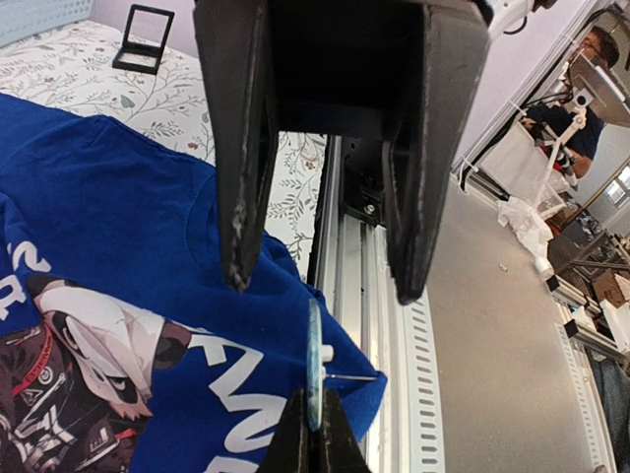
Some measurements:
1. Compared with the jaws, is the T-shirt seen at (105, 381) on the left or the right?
The T-shirt seen at (105, 381)? left.
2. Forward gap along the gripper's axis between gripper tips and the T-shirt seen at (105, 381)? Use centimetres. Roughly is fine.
Around 2 centimetres to go.
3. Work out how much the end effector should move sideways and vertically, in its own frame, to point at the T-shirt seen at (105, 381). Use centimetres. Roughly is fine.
Move 10 centimetres left and 3 centimetres down.
